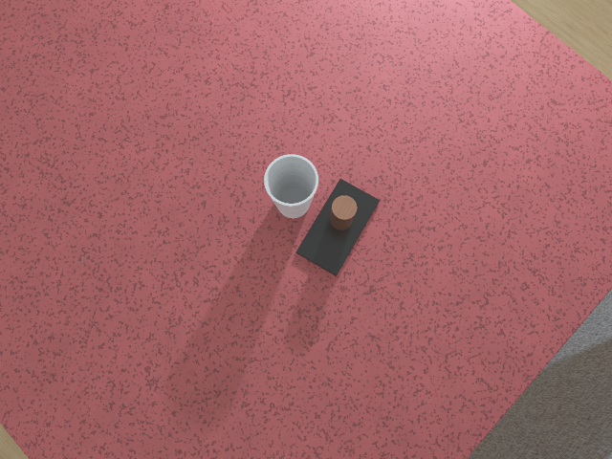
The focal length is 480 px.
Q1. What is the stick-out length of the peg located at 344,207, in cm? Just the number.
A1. 5.9

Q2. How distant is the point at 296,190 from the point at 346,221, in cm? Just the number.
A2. 10.3

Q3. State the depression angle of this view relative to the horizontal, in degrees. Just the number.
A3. 77

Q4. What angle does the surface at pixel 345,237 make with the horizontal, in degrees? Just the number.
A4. 0

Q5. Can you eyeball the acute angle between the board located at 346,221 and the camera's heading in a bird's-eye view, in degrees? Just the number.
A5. 31

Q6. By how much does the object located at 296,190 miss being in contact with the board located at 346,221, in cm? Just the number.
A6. 1.7

